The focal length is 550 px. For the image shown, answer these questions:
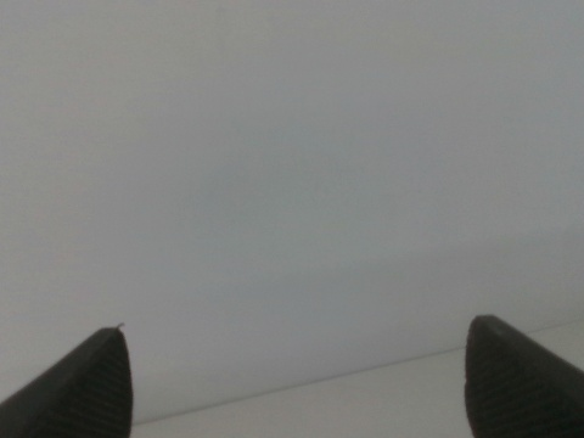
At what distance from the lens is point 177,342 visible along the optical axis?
2.155ft

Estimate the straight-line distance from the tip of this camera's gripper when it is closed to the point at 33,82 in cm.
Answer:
45.1

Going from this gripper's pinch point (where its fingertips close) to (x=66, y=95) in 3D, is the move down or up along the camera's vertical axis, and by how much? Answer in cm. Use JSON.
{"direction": "up", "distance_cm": 13.9}

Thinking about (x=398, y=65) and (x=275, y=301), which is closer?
(x=398, y=65)

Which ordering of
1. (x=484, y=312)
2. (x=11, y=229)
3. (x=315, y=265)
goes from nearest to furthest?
1. (x=11, y=229)
2. (x=315, y=265)
3. (x=484, y=312)

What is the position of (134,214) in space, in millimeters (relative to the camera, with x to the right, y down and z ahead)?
(-162, -4, 564)

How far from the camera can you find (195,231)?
1.960 feet

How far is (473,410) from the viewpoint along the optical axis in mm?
115

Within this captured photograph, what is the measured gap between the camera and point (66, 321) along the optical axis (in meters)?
0.594

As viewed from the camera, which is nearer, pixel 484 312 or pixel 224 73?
pixel 224 73

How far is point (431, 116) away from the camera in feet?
2.078

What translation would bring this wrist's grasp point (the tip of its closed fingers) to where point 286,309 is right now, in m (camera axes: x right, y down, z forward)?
(-0.010, 0.085, 0.571)

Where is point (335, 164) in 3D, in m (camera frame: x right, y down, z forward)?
(0.049, -0.061, 0.619)

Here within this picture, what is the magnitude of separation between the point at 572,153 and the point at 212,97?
491 millimetres

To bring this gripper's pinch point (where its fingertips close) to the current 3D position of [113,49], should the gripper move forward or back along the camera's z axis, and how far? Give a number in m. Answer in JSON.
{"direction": "forward", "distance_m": 0.371}

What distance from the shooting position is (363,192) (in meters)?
0.650

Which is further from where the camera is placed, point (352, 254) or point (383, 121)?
point (352, 254)

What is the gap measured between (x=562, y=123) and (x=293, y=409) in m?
0.497

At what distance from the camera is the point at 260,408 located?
0.695 metres

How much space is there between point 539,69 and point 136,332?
0.562m

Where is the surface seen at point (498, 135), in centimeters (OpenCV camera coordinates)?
(25.3, -10.2, 67.9)

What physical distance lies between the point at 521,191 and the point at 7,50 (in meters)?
0.616

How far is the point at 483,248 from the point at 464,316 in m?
0.113

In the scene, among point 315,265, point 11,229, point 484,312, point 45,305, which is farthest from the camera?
point 484,312

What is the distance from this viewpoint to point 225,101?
54.4cm

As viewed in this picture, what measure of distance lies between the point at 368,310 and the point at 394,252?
91 millimetres

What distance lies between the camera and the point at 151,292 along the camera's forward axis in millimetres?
614
